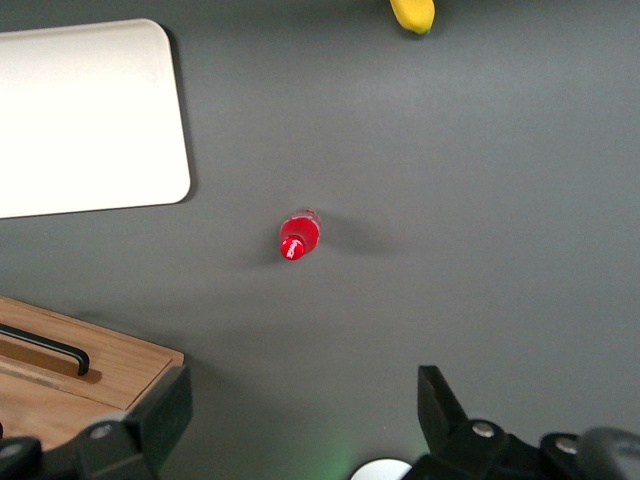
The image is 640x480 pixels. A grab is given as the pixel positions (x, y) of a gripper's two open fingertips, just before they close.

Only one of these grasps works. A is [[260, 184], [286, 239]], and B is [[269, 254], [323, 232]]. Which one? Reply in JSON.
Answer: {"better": "B", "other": "finger_hits_object"}

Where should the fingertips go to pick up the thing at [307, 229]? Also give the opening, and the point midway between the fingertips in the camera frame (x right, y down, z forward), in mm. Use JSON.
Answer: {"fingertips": [[278, 218], [318, 264]], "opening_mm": 78, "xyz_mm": [-32, 1, 494]}

